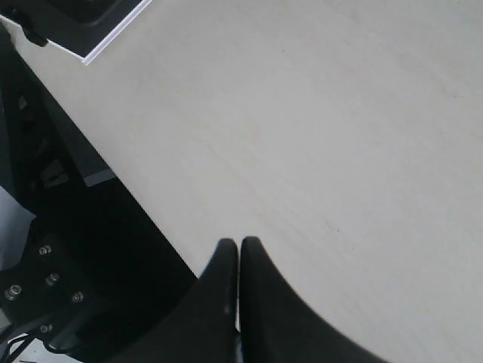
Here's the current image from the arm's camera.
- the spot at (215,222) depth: 33.8 centimetres
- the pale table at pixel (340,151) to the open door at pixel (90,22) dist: 24.9 centimetres
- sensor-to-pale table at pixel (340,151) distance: 31.5 centimetres
